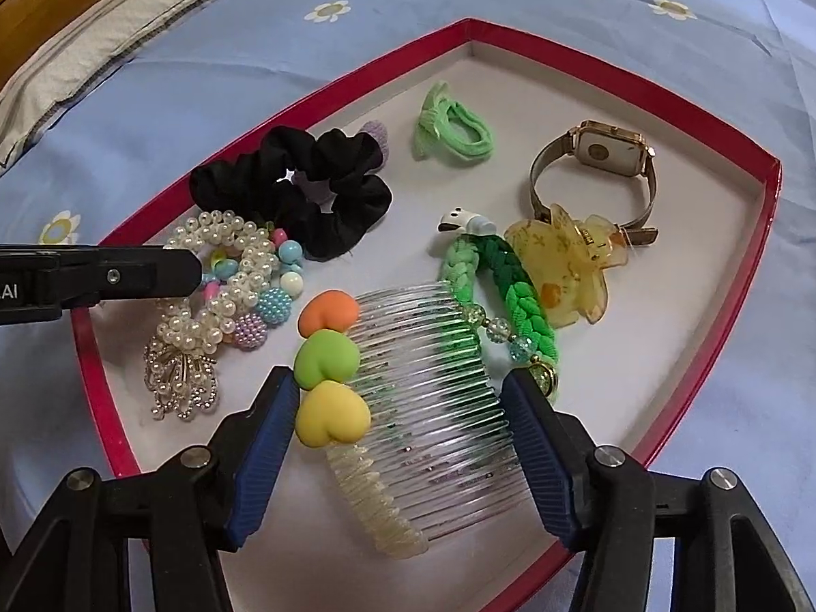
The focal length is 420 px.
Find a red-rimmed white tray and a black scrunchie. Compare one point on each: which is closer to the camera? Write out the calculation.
Red-rimmed white tray: at (324, 609), depth ≈ 9.6 cm
Black scrunchie: at (252, 187), depth ≈ 15.6 cm
Comparison: 9.6 < 15.6
Closer to the camera: red-rimmed white tray
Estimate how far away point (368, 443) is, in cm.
10.1
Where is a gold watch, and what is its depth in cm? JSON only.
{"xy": [616, 150], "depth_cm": 16.5}
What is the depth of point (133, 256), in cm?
12.6
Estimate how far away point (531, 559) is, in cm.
9.6
